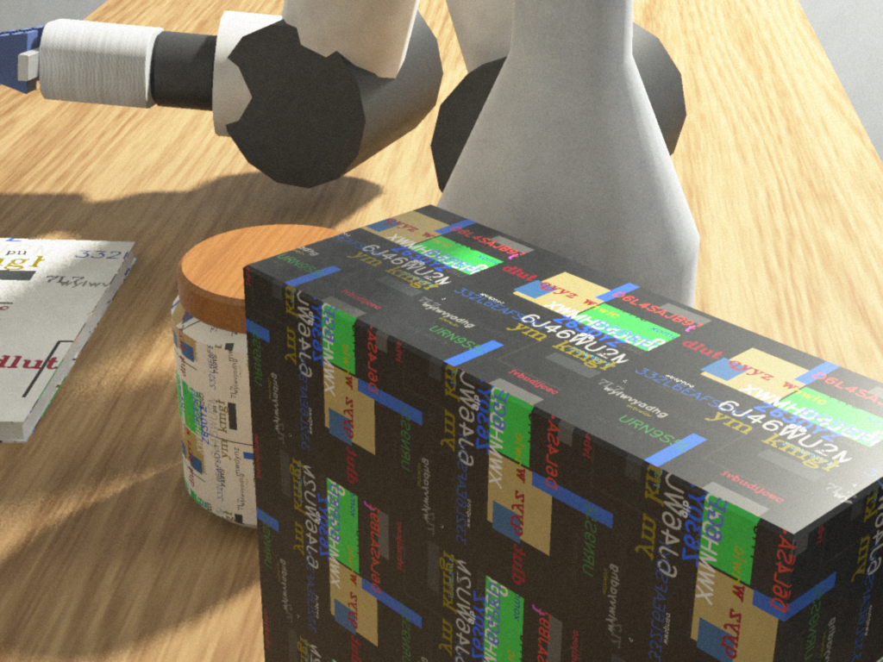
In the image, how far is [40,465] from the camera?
65.5 centimetres

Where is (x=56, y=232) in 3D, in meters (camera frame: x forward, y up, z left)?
(0.899, 0.060, 0.234)

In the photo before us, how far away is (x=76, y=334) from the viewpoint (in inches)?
29.48

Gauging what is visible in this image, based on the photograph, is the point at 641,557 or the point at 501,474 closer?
the point at 641,557

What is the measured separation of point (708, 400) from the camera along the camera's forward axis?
10.86 inches

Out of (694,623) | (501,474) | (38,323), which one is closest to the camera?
(694,623)

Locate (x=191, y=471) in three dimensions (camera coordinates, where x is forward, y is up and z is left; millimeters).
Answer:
(616, -59, 104)

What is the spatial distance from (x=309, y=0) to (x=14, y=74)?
19.2 centimetres

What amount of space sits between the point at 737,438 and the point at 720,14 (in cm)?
119.8

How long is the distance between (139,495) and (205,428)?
0.201ft

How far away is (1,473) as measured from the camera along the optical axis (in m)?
0.65

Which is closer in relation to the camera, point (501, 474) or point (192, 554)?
point (501, 474)

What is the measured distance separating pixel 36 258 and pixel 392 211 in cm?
22.4

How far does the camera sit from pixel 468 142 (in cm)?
40.1

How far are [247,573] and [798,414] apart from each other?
352 millimetres

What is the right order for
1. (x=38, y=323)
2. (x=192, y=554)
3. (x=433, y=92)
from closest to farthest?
(x=192, y=554) < (x=38, y=323) < (x=433, y=92)

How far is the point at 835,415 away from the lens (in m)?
0.27

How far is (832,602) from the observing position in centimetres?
25.3

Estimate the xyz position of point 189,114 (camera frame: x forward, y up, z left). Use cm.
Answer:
(111.1, 16.3, 18.9)

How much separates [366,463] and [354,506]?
0.01 metres

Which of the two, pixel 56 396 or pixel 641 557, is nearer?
pixel 641 557

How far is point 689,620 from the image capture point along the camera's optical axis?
259mm

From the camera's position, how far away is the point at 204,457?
1.973 ft
